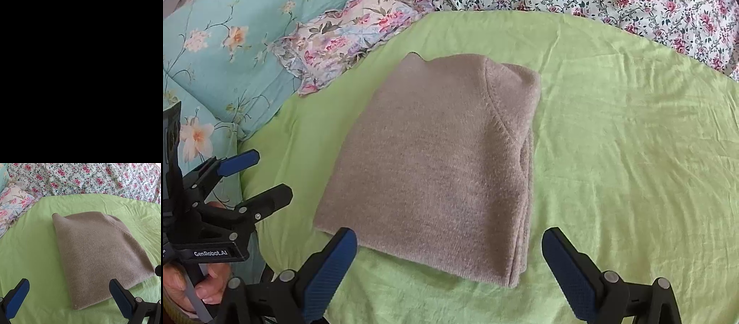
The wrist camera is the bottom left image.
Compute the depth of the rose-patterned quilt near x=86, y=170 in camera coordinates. Roughly 471mm
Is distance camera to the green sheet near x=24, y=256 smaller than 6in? No
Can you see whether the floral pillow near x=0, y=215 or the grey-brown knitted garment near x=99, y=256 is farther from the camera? The floral pillow
